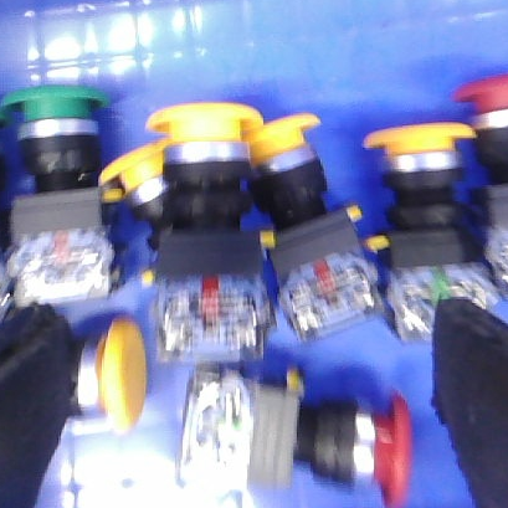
<question>Does reaching the yellow button at (114, 374) mean moving the hand left or right?</question>
<answer>left</answer>
<question>What's the distance between the gripper's fingertips and the red button at (343, 435) in mm? Leave out the unit.</question>
<answer>108</answer>
